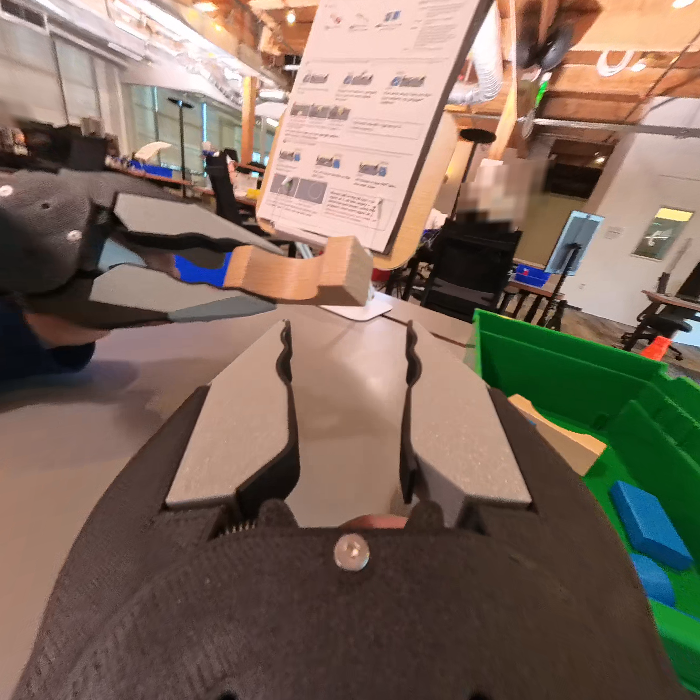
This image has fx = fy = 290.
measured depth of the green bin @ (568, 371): 36.3 centimeters
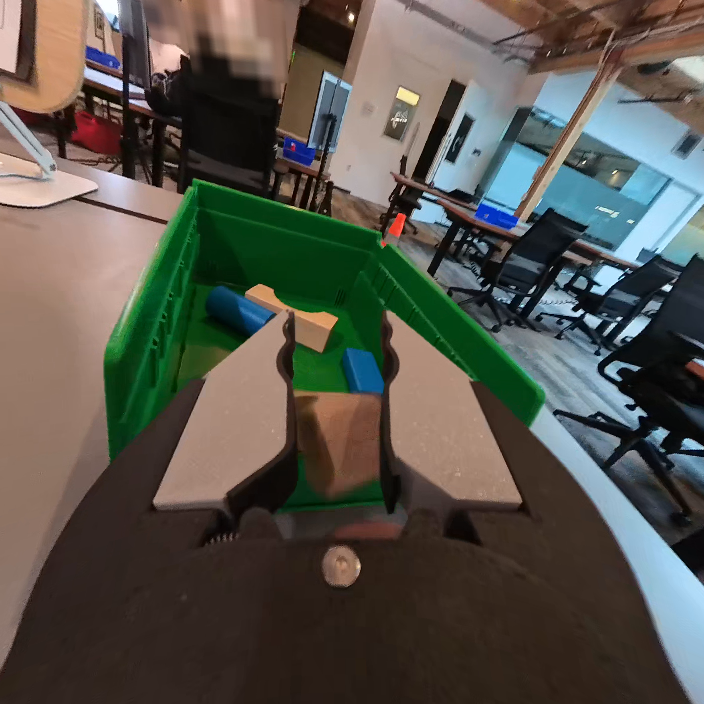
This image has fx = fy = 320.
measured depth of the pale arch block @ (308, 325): 30.5 centimeters
